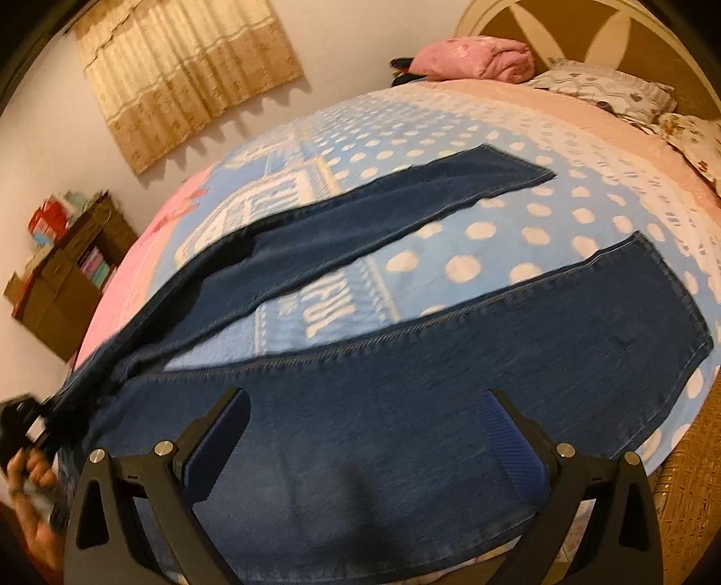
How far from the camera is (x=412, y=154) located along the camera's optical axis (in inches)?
16.16

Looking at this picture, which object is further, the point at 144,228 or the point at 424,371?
the point at 144,228

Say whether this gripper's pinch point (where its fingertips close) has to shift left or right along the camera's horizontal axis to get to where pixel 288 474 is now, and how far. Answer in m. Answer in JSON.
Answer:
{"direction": "left", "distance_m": 0.051}

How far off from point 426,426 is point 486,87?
110.3 cm

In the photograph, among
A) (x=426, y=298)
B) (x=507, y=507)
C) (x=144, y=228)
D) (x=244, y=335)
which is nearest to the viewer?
(x=507, y=507)

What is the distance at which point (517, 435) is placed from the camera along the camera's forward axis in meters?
0.072

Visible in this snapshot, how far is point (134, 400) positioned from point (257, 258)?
0.227 meters

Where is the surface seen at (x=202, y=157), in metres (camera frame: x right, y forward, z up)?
(-1.215, 1.597, 1.145)

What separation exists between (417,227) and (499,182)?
5.41 inches

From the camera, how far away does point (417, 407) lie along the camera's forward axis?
0.164 m

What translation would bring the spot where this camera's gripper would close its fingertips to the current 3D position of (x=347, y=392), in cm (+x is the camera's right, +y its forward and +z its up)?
(-1.2, 5.3, -2.1)

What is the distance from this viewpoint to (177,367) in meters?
0.234

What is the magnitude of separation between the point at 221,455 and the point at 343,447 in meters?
0.098

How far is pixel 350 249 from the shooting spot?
0.919ft

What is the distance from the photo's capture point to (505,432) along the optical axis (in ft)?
0.263

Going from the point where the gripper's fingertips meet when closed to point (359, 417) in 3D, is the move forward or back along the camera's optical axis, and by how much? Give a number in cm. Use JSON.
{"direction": "forward", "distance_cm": 4.1}

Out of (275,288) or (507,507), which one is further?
(275,288)

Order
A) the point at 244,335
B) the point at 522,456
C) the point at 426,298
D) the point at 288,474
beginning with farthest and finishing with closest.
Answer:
the point at 244,335 → the point at 426,298 → the point at 288,474 → the point at 522,456

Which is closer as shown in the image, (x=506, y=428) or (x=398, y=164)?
(x=506, y=428)

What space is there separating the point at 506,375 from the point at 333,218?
266mm

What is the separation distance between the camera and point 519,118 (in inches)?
17.89

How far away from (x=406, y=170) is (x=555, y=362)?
32.6 centimetres

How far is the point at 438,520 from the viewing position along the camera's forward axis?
4.78 inches

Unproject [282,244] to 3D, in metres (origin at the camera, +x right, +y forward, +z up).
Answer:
(-0.100, 0.329, 0.081)

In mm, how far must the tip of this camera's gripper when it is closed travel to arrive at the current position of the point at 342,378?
64

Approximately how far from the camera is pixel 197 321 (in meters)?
0.276

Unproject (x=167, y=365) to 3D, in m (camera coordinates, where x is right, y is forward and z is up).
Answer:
(-0.212, 0.240, -0.061)
